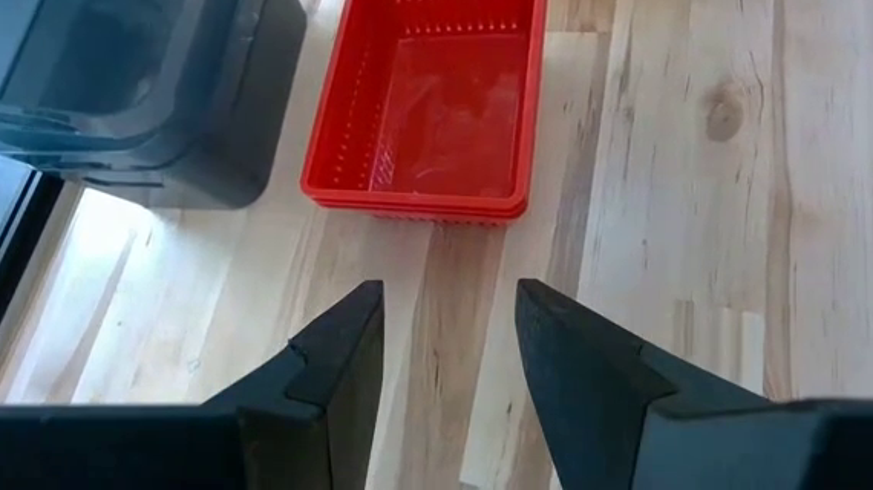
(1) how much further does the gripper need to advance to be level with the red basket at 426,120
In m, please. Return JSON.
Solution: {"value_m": 0.231}
